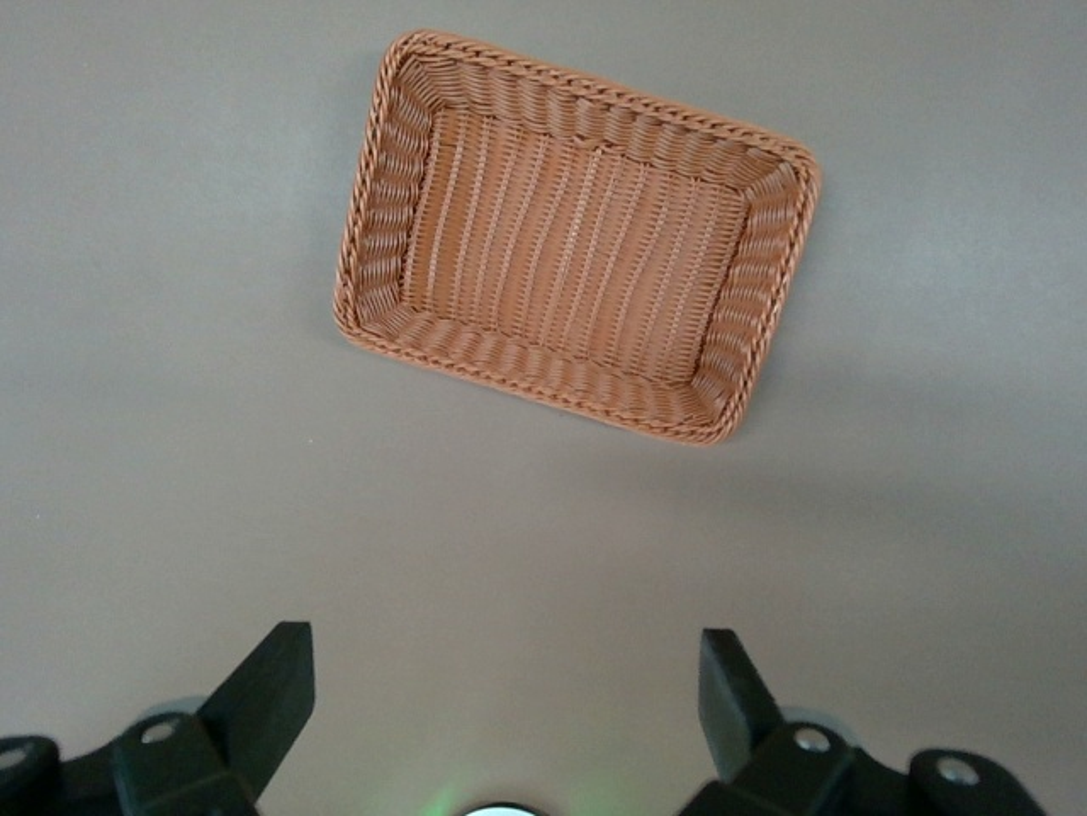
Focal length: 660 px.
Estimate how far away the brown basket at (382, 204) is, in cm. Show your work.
Actual size: about 34.5 cm
Edges: (357, 175), (782, 306)
Apparent size = sqrt((782 - 357)^2 + (306 - 175)^2) = 445 px
Depth = focal length * actual size / apparent size = 660 * 34.5 / 445 = 51.2 cm
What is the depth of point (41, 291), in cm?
59.8
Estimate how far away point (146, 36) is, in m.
0.55
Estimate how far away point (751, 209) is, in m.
0.55
